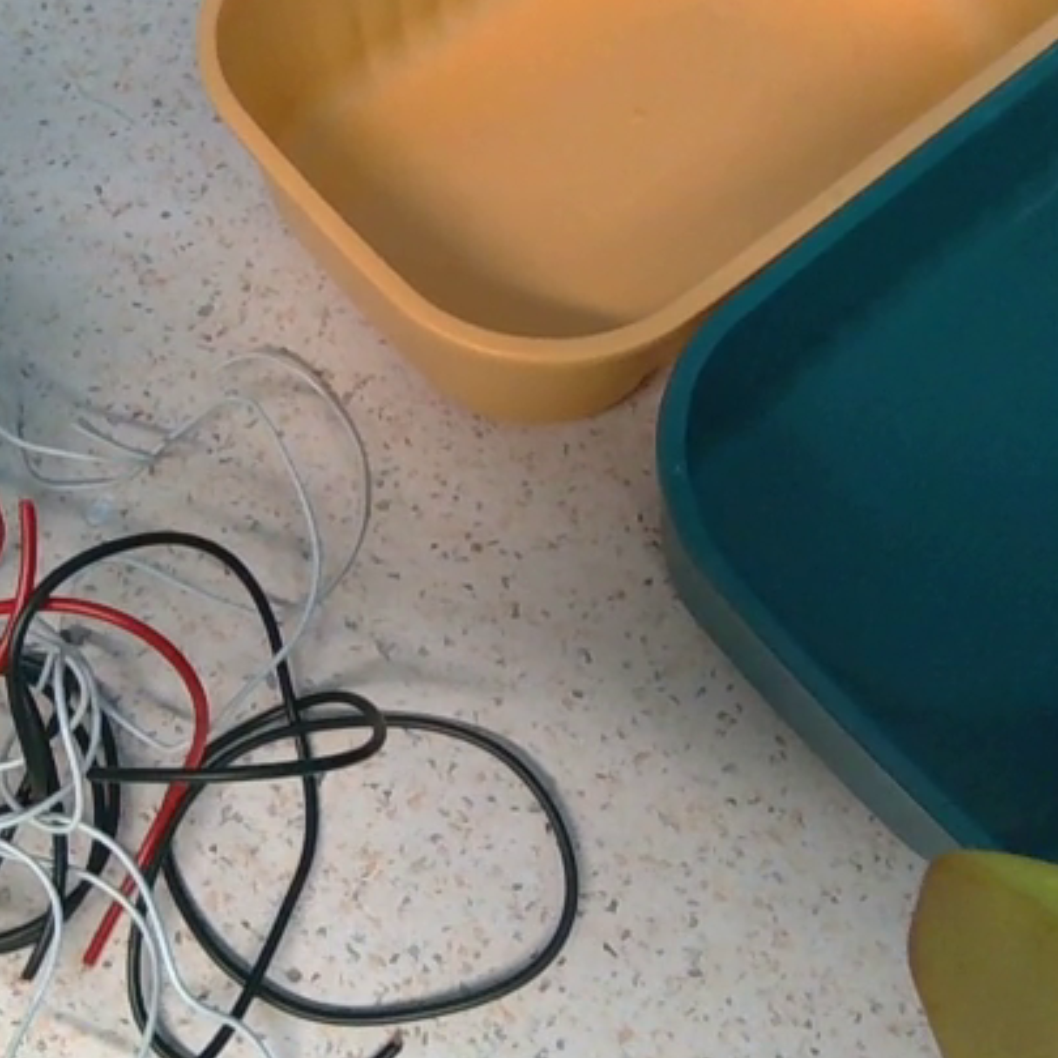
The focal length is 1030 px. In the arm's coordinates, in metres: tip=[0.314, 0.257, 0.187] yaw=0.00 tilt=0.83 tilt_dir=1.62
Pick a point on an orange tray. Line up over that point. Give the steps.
Orange tray: at (544, 116)
Going straight down, the gripper lands at: (441, 923)
Offset right in the picture ~ 0.039 m
Offset up in the picture ~ 0.241 m
Picture right, in the arm's axes = (cos(yaw), sin(yaw)) = (cos(0.00), sin(0.00)) = (1.000, 0.000)
Picture up, in the arm's axes = (-sin(yaw), cos(yaw)) = (0.000, 1.000)
Move = offset right * picture right + offset up * picture up = 0.039 * (1.000, 0.000) + 0.241 * (0.000, 1.000) = (0.039, 0.241) m
Goal = tip + move = (0.314, 0.257) + (0.039, 0.241) = (0.353, 0.498) m
Distance to move = sqrt(0.039**2 + 0.241**2) = 0.244 m
Lined up already (within 0.02 m)? 0.244 >= 0.02, so no
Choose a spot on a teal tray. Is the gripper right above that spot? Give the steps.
Teal tray: at (939, 442)
Going straight down, the gripper lands at: (441, 923)
Offset right in the picture ~ 0.142 m
Offset up in the picture ~ 0.123 m
Picture right, in the arm's axes = (cos(yaw), sin(yaw)) = (cos(0.00), sin(0.00)) = (1.000, 0.000)
Picture up, in the arm's axes = (-sin(yaw), cos(yaw)) = (0.000, 1.000)
Move = offset right * picture right + offset up * picture up = 0.142 * (1.000, 0.000) + 0.123 * (0.000, 1.000) = (0.142, 0.123) m
Goal = tip + move = (0.314, 0.257) + (0.142, 0.123) = (0.456, 0.380) m
Distance to move = sqrt(0.142**2 + 0.123**2) = 0.188 m
Lined up (within 0.02 m)? 0.188 >= 0.02, so no
